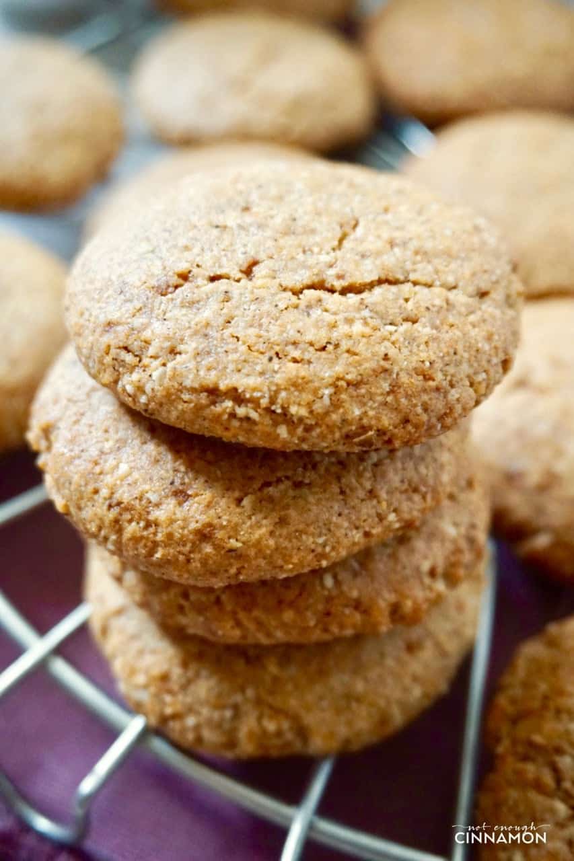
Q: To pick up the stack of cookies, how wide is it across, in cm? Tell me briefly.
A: The stack of cookies is roughly 6.2 cm across.
